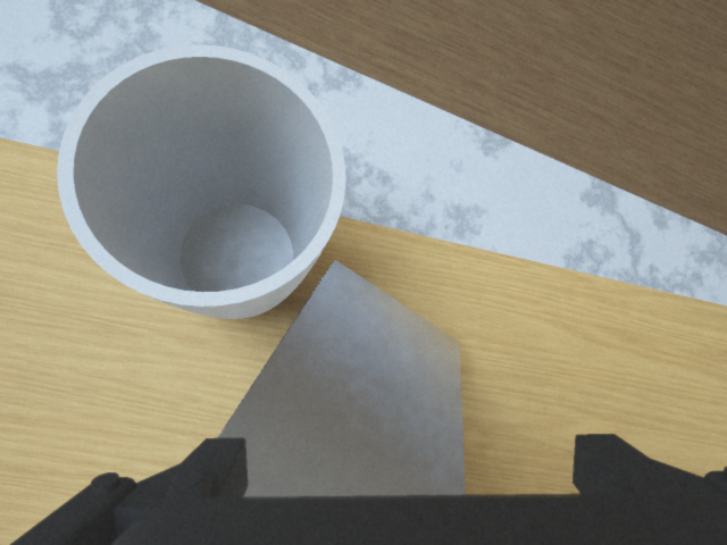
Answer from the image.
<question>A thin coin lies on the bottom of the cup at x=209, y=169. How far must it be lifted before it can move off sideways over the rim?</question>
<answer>14 cm</answer>
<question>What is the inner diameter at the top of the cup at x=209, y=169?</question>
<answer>8 cm</answer>
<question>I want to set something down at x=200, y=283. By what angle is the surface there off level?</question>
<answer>0°</answer>
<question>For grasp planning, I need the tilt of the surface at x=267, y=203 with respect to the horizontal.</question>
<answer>85°</answer>
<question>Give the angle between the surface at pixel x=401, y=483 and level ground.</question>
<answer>52°</answer>
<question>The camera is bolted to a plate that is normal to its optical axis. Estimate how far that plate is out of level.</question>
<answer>15°</answer>
